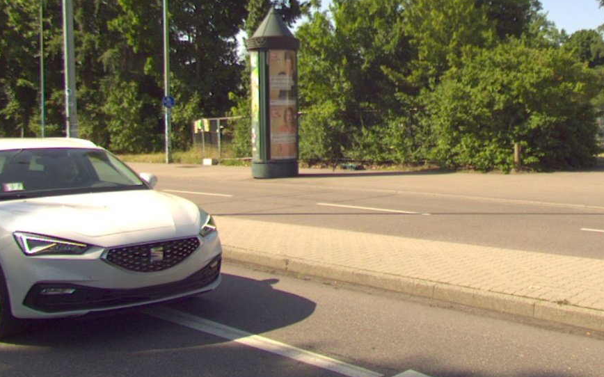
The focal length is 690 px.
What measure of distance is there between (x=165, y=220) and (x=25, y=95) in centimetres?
4777

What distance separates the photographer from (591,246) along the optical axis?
352 inches

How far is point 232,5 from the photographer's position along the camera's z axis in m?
37.5

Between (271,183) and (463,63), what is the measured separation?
24.4 feet

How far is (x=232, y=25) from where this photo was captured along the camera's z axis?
39.2 m

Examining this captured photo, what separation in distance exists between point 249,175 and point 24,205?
20.1m

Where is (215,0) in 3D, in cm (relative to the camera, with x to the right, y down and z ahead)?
(-500, -1065, 4039)

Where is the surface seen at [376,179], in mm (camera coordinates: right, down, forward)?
(2344, -276, 21451)

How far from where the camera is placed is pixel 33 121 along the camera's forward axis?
4928 cm

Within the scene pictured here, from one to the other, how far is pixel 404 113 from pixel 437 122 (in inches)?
73.9

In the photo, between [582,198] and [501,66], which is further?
[501,66]

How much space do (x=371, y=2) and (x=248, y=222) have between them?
16041 millimetres

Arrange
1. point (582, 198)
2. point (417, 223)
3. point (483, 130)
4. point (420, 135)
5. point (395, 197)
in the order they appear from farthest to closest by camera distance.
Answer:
point (420, 135) → point (483, 130) → point (395, 197) → point (582, 198) → point (417, 223)

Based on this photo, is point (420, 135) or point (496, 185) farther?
point (420, 135)

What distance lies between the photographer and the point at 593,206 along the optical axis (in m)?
13.6

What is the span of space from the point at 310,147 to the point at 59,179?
2030 centimetres

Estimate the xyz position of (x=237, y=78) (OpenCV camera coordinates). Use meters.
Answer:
(-3.71, -6.28, 40.67)

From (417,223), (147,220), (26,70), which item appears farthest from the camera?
(26,70)

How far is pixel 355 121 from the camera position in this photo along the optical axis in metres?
26.6

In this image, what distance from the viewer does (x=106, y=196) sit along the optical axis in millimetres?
5952

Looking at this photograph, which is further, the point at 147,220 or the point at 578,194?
the point at 578,194

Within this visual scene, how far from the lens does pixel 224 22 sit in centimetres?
3768

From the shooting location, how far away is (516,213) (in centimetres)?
1277
